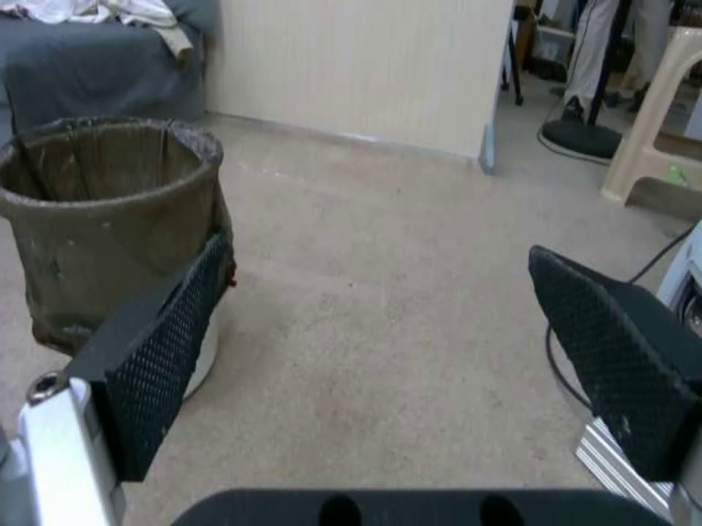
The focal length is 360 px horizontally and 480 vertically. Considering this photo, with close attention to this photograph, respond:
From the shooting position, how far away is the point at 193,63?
1.400 metres

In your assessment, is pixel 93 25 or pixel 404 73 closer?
pixel 93 25

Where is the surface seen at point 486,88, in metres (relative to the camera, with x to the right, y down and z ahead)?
(0.524, -0.517, 1.369)

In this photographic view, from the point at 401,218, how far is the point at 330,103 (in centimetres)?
67.0

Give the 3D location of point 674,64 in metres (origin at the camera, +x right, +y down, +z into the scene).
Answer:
(1.004, -0.470, 1.092)

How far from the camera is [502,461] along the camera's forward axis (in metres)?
0.488

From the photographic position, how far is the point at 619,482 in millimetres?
459

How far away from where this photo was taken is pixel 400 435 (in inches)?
19.96

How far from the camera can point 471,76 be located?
1.365 m

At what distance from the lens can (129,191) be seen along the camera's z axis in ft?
1.926

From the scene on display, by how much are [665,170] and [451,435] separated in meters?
1.132

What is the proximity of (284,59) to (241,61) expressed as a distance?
19.4 centimetres

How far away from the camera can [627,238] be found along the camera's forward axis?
41.37 inches

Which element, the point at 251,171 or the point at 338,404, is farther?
the point at 251,171

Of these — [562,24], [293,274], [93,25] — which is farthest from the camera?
[562,24]

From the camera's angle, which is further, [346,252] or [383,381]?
[346,252]

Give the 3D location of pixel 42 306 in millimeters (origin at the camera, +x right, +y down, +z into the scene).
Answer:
(-374, 37, 427)

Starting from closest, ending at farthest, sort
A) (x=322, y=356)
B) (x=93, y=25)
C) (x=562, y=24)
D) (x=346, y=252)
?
(x=322, y=356) < (x=346, y=252) < (x=93, y=25) < (x=562, y=24)

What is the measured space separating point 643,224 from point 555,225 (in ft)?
1.052

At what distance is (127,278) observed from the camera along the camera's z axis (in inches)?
16.45

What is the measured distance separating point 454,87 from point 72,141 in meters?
1.255

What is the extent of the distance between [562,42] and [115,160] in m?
3.852

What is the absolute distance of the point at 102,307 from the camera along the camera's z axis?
0.423m
